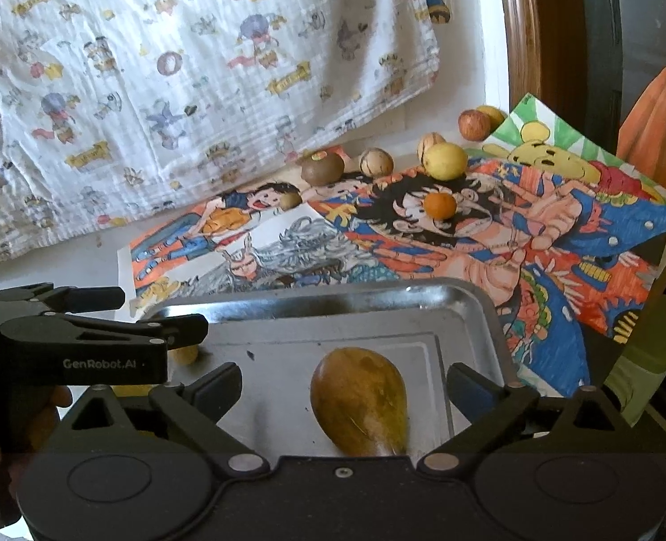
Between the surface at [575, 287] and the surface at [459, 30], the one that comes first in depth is the surface at [575, 287].
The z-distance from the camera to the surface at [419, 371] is 21.1 cm.
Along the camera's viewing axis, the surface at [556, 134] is 48.1 cm out.
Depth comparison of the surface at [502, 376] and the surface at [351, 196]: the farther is the surface at [351, 196].
